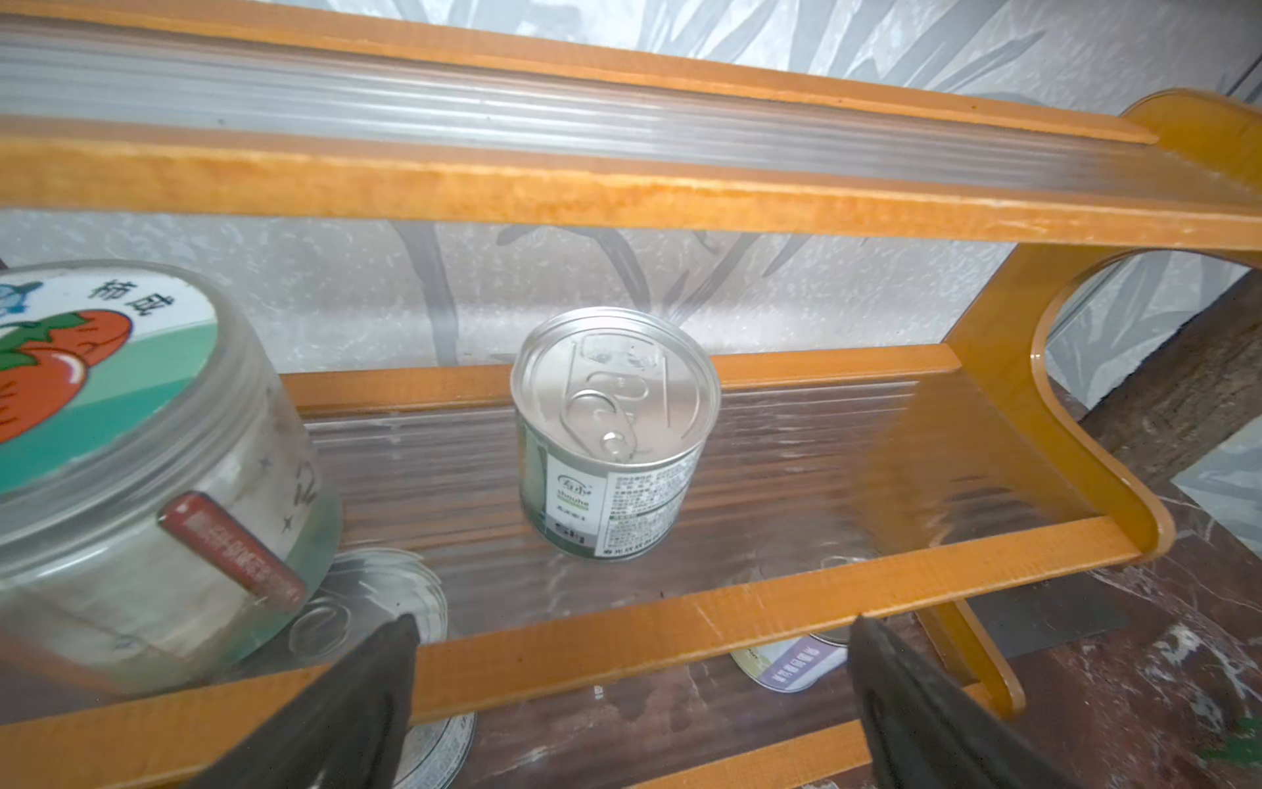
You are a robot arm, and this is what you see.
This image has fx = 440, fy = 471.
true width of the can @ (x=615, y=382):
6.6 cm.
max dimension of the can @ (x=615, y=382):
9.5 cm.
lens-to-can @ (x=615, y=382) distance:
16.0 cm.
